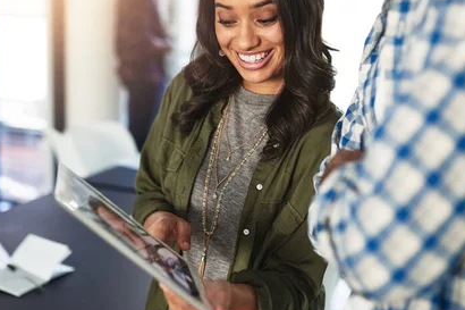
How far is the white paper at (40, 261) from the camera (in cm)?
172.7
